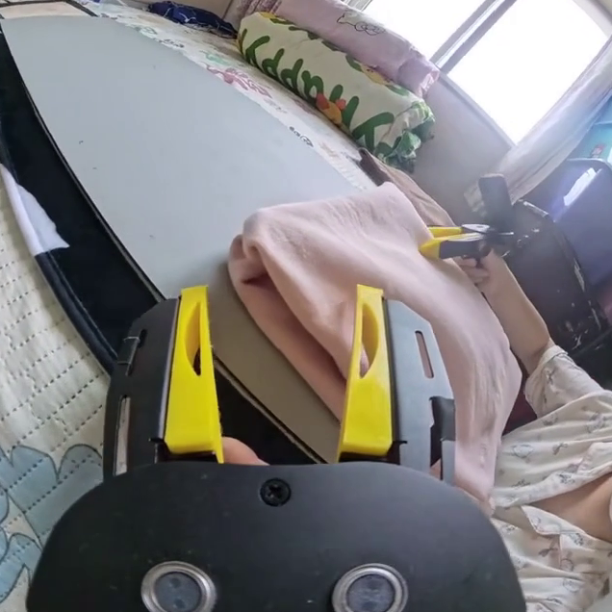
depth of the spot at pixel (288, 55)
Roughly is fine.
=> 1140mm
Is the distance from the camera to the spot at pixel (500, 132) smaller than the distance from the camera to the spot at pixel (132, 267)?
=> No
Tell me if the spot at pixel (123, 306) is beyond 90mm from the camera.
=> Yes
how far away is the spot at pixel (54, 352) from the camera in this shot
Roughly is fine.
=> 151mm
